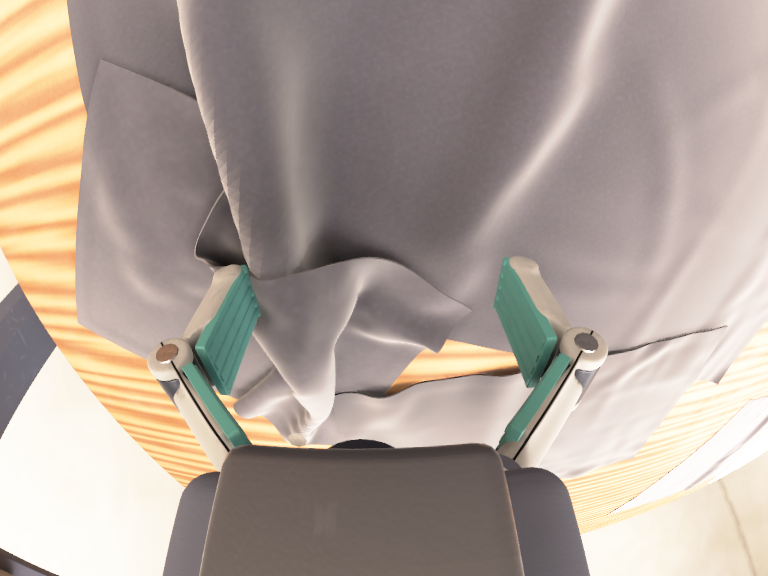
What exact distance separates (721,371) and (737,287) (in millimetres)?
147

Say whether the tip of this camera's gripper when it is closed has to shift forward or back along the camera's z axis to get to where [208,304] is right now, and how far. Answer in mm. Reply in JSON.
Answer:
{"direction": "back", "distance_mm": 28}

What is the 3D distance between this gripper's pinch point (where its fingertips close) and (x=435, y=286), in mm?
55

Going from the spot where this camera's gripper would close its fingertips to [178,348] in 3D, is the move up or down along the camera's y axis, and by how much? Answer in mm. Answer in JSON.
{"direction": "down", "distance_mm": 19}

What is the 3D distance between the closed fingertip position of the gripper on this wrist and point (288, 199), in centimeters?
4.6

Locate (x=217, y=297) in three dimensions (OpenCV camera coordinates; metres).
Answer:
(-0.056, 0.003, 0.111)

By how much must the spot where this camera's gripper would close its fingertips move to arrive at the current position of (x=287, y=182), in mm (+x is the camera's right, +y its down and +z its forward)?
(-30, -35, -21)

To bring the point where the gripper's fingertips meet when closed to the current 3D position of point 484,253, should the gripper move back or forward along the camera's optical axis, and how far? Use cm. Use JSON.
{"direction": "forward", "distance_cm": 3.5}

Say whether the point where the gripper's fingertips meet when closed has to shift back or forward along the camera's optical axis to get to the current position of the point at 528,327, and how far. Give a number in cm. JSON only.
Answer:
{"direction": "back", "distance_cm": 2.9}

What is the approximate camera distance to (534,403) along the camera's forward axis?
0.077 metres

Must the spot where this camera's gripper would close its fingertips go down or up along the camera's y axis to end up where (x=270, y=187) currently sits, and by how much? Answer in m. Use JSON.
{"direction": "up", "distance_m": 0.031}

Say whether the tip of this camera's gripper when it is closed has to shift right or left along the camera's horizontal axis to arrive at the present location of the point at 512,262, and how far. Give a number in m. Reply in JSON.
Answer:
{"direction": "right", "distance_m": 0.050}

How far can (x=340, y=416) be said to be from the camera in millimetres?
257

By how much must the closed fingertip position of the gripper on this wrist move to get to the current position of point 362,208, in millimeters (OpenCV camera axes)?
(-6, -35, 22)

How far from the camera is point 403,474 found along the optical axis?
32 millimetres

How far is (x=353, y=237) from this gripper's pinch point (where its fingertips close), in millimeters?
40

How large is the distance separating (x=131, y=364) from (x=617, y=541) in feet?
10.283

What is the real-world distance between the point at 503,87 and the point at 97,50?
0.184 metres

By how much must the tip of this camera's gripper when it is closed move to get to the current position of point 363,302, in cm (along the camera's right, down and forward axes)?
(-0.8, 0.9, 5.2)

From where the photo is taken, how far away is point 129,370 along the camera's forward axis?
0.773 feet
